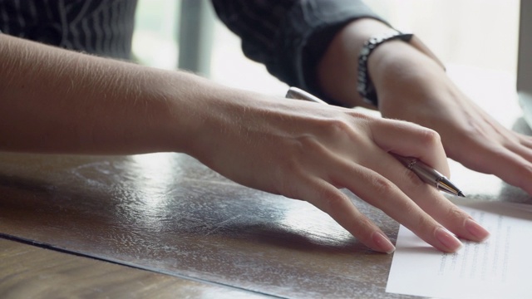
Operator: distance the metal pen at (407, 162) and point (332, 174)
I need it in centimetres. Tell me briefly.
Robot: I'd say 5.1 cm.
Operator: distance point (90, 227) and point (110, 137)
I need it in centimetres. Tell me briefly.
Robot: I'd say 8.5 cm.
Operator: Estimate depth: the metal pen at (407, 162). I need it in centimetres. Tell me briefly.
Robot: The camera is 73.9 cm from the metal pen at (407, 162).
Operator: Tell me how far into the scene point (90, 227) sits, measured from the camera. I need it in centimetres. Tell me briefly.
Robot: The depth is 68.5 cm.
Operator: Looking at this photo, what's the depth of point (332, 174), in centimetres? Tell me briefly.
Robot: Somewhere near 72.0 cm.
